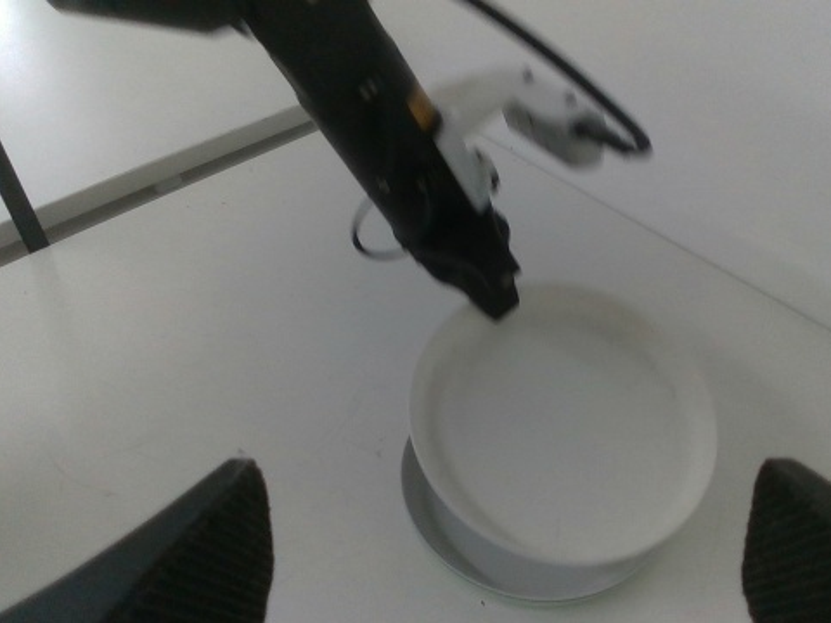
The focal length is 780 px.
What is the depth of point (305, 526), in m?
0.511
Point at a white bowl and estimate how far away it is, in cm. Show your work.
Pixel: (560, 450)
Edge pixels: (411, 426), (714, 462)
Size in pixels = √((714 - 411)² + (462 - 426)²) = 305 px
Real size ≈ 19.3 cm
Distance = focal length · real size / size in pixels = 780 · 19.3 / 305 = 49.4 cm
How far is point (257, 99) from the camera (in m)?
0.897
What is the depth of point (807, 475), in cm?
11.0
